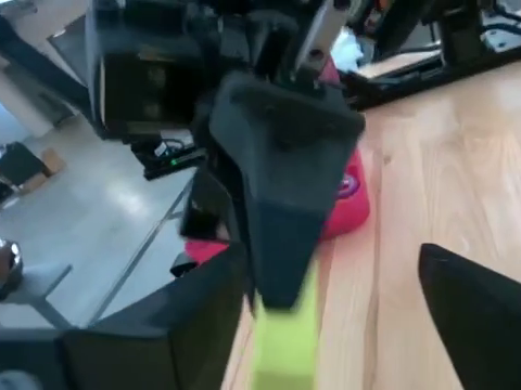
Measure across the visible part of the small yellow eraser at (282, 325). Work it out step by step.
True size: about 2.6 cm
Edges: (255, 324), (317, 328)
Size in the image = sqrt((317 - 255)^2 + (328 - 324)^2) = 62 px
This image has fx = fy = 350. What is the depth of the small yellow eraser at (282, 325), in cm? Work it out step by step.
Depth = focal length * true size / size in the image = 350 * 2.6 / 62 = 14.7 cm
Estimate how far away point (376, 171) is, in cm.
42.0
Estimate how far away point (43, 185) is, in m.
4.92
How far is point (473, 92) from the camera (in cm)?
45.5
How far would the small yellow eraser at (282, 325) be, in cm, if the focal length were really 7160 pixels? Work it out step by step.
Depth = focal length * true size / size in the image = 7160 * 2.6 / 62 = 300.3 cm
